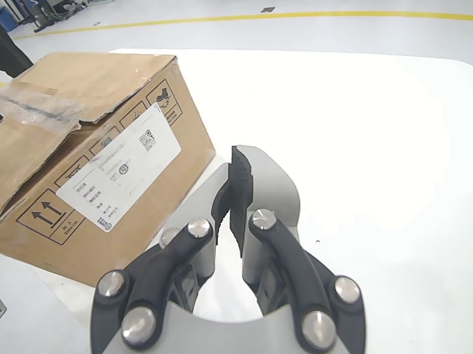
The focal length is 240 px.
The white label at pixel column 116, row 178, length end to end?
12.6 cm
